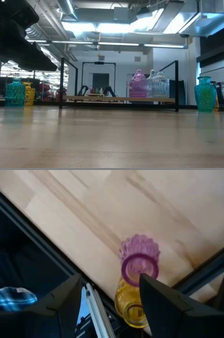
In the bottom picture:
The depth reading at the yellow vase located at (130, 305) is 19.0 centimeters.
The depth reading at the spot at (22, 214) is 29.1 centimeters.
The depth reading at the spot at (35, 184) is 27.1 centimeters.
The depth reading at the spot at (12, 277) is 46.8 centimeters.
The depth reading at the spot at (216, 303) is 17.6 centimeters.
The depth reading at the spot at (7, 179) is 27.7 centimeters.
